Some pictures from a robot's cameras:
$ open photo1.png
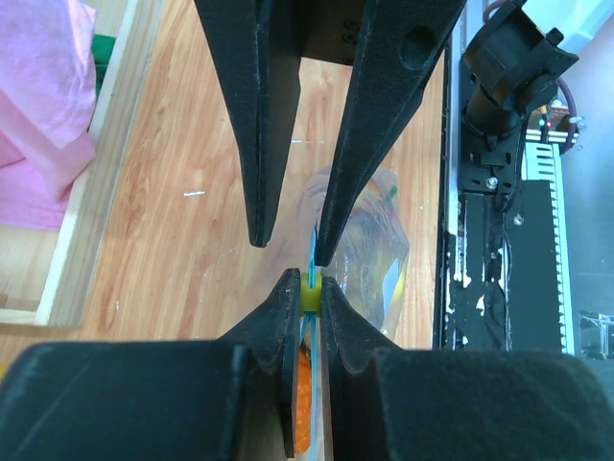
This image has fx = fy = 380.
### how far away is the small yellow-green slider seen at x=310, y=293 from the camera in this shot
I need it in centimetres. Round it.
~12 cm

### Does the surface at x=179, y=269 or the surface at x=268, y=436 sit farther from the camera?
The surface at x=179, y=269

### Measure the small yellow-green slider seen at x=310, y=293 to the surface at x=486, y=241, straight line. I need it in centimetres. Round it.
~36 cm

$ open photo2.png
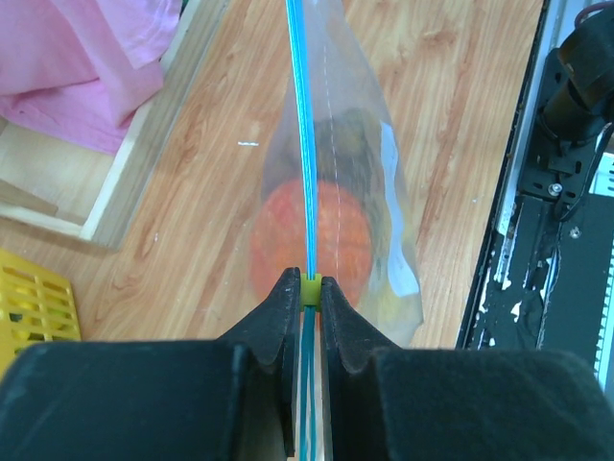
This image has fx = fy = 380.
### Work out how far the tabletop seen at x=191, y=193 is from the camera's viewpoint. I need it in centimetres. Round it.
~45 cm

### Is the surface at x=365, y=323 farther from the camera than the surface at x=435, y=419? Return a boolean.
True

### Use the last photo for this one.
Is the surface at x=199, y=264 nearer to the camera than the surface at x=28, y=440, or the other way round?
The surface at x=28, y=440

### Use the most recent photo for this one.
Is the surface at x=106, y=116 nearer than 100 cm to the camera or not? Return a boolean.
True

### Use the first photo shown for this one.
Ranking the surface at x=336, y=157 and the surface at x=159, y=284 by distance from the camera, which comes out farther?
The surface at x=159, y=284

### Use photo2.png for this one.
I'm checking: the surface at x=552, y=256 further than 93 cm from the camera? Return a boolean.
False

